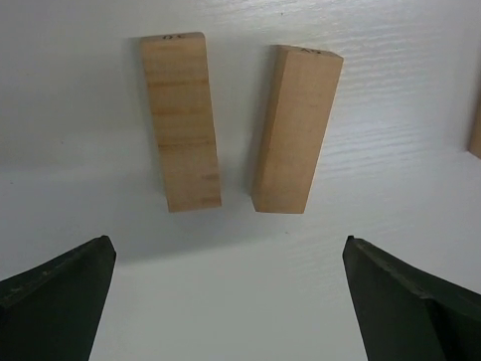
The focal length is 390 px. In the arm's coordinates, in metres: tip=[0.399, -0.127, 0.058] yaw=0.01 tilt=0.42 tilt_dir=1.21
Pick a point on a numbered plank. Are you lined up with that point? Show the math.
Numbered plank: pixel (175, 59)
Spot straight below the gripper: (216, 201)
Offset right in the image ≈ -0.013 m
Offset up in the image ≈ 0.063 m
Image right, in the arm's axes = (cos(yaw), sin(yaw)) = (cos(0.01), sin(0.01)) = (1.000, 0.010)
Image up, in the arm's axes = (-sin(yaw), cos(yaw)) = (-0.010, 1.000)
Move = offset right * image right + offset up * image up = -0.013 * (1.000, 0.010) + 0.063 * (-0.010, 1.000) = (-0.014, 0.063) m
Goal = tip + move = (0.399, -0.127) + (-0.014, 0.063) = (0.385, -0.064) m
Length of the move = sqrt((-0.014)^2 + 0.063^2) = 0.065 m
Lined up (within 0.02 m)? 0.065 >= 0.02, so no
